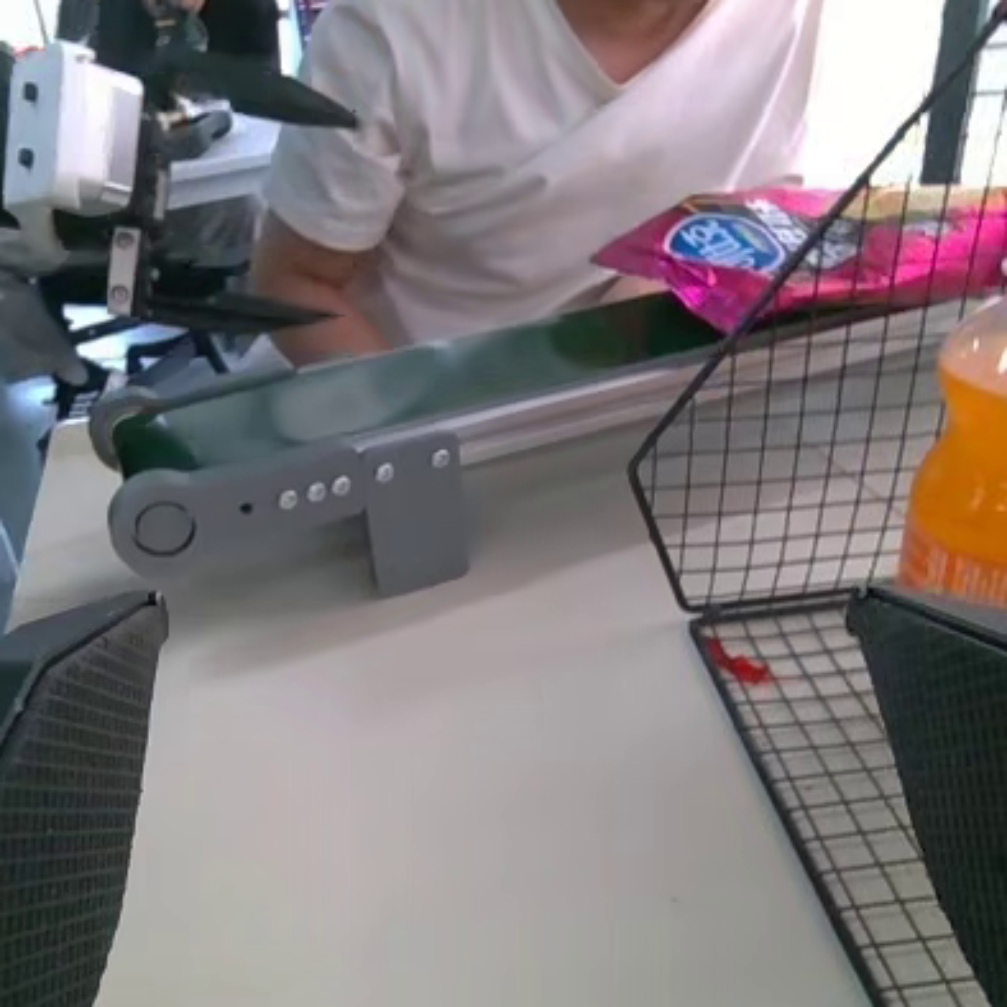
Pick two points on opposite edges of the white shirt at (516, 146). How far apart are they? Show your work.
Physical span ≈ 44.3 cm
Edges: (277, 146), (798, 146)
Span in pixels = 798 − 277 = 521 px
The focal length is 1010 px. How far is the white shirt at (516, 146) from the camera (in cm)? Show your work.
Distance = focal length × physical span ÷ span in pixels = 1010 × 44.3 ÷ 521 = 85.9 cm
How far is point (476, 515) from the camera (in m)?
0.484
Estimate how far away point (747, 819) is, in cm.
30.7
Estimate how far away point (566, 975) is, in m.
0.267
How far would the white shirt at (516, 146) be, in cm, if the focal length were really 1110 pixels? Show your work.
Distance = focal length × physical span ÷ span in pixels = 1110 × 44.3 ÷ 521 = 94.4 cm
